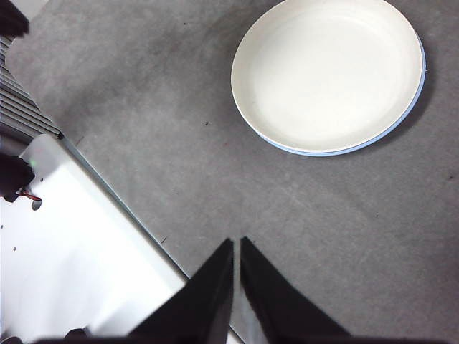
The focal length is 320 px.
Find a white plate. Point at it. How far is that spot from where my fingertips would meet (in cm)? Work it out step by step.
Where the fingertips would meet: pixel (237, 248), depth ≈ 12.3 cm
White plate: pixel (328, 72), depth ≈ 37.8 cm
Ahead = object depth − fingertip depth = 37.8 − 12.3 = 25.5 cm
Right of the fingertips ≈ 10.8 cm
Down from the fingertips ≈ -14.5 cm
Straight-line distance = √(ahead² + right² + down²) = √(25.5² + 10.8² + (-14.5)²) = 31.3 cm
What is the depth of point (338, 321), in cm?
30.1
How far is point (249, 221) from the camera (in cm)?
36.1
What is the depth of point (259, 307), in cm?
7.9
